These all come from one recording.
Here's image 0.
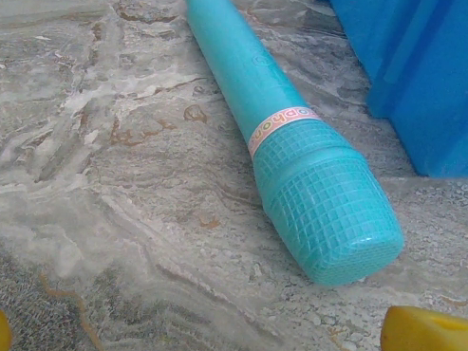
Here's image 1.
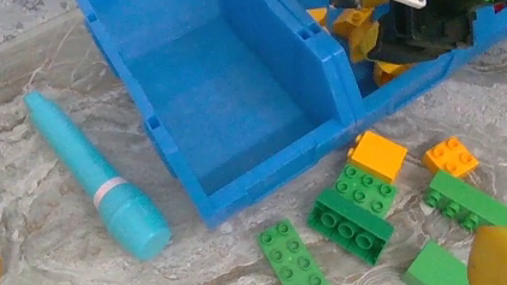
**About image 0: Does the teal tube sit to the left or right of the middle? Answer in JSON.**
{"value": "right"}

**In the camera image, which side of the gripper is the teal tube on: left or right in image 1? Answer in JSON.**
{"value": "left"}

